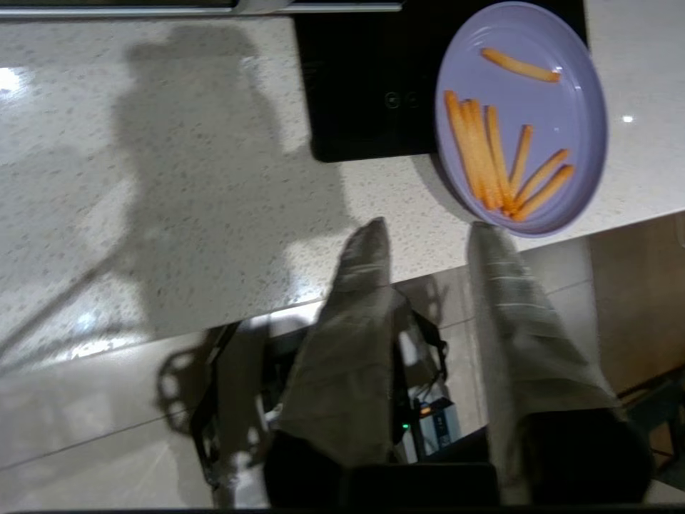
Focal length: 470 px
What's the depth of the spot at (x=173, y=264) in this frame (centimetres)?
31.6 centimetres
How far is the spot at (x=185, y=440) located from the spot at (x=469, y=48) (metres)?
1.068 metres
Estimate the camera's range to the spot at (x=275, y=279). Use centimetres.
34.1 centimetres
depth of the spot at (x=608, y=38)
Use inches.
18.7 inches
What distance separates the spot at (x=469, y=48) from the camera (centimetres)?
37.6 centimetres
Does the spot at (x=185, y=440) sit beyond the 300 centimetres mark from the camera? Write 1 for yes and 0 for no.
0
